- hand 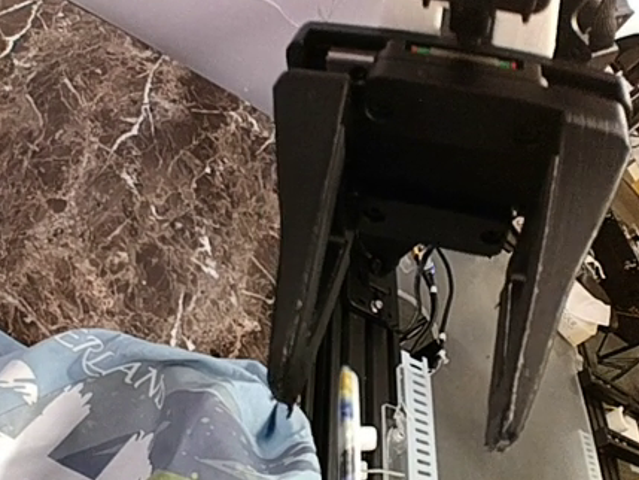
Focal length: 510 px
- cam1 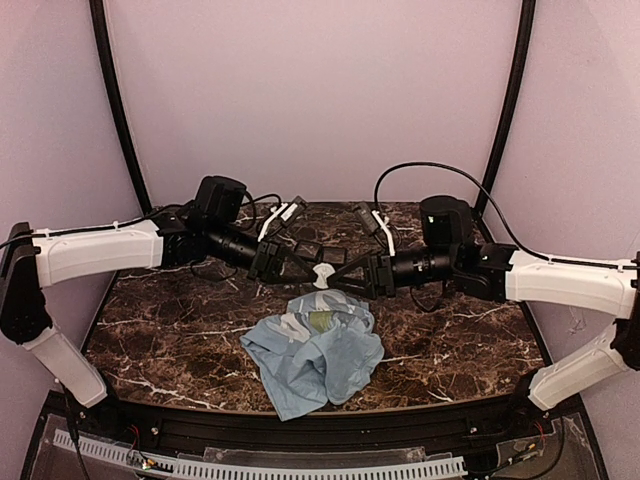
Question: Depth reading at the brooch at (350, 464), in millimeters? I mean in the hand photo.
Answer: 90 millimeters

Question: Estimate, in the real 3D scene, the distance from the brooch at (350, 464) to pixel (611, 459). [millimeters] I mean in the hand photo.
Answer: 807 millimeters

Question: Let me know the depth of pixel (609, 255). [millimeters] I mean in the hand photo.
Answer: 3368 millimeters

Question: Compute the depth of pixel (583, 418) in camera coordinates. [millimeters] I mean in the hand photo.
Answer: 691 millimeters

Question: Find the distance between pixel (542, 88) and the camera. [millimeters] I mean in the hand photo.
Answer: 122 millimeters

